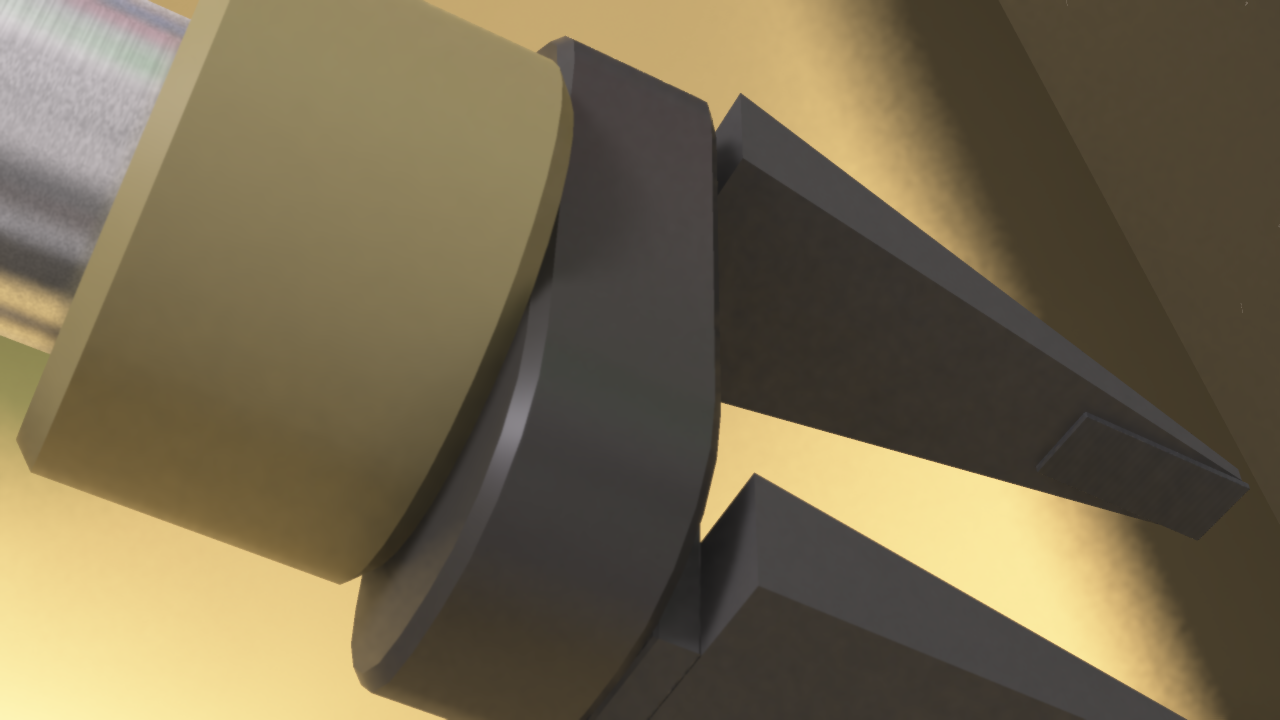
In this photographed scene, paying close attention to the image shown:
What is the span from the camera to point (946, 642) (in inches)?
8.38

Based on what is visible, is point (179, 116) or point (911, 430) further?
point (911, 430)

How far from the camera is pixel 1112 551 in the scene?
41.3 cm

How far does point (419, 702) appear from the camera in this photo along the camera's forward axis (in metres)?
0.21

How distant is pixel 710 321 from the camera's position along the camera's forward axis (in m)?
0.22

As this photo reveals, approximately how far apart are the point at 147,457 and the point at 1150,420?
0.521ft

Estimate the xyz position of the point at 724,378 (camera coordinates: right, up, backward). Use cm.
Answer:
(1.3, -0.3, -28.8)

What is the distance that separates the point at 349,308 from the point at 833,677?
0.224 feet

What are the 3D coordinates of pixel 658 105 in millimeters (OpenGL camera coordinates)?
(2, 34, -251)

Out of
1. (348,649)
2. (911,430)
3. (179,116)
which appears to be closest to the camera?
(179,116)

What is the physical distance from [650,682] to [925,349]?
0.311 ft

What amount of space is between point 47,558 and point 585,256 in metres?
0.24

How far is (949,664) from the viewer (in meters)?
0.21

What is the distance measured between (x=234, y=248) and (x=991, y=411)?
137mm

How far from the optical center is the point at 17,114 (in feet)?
0.67

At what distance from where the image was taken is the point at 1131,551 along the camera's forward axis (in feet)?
1.36

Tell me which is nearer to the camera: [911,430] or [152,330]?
[152,330]

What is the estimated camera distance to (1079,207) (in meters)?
0.48

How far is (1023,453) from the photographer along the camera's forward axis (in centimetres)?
29.6

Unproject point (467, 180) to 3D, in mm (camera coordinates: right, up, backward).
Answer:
(-19, 20, -207)

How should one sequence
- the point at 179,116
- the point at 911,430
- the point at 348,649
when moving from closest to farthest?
1. the point at 179,116
2. the point at 911,430
3. the point at 348,649

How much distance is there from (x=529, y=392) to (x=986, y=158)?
319mm

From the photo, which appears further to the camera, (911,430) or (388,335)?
(911,430)
